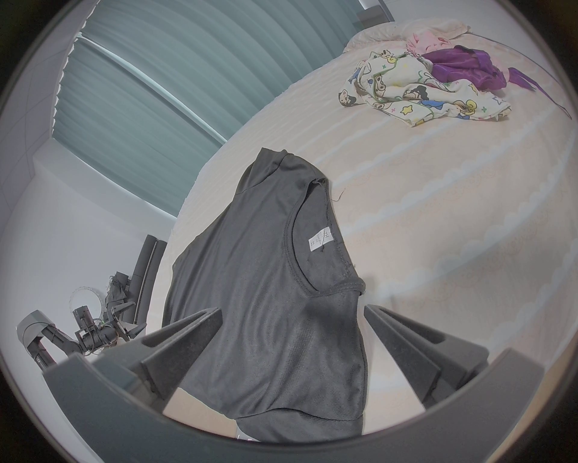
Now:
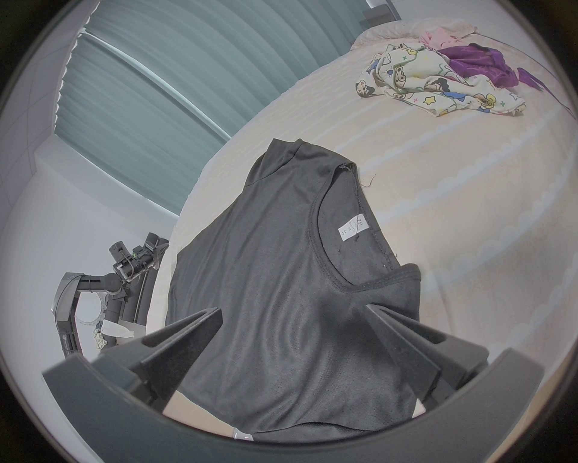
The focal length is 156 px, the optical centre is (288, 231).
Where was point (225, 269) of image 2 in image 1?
[216, 273]
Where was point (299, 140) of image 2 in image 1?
[284, 151]
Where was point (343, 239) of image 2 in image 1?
[311, 249]
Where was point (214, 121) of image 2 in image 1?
[209, 124]
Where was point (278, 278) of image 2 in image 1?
[258, 282]
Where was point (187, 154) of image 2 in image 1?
[183, 157]
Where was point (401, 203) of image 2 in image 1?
[364, 217]
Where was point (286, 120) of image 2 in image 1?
[276, 128]
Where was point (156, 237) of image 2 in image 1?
[155, 240]
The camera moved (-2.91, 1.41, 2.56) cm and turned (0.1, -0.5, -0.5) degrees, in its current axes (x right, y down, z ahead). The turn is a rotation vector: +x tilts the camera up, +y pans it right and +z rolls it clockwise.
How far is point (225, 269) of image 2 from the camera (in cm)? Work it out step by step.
In image 1: (216, 273)
Lens distortion: too large to triangulate
Estimated depth ≈ 27.1 cm
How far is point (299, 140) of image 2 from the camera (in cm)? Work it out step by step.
In image 1: (284, 151)
Lens distortion: too large to triangulate
Estimated depth ≈ 29.5 cm
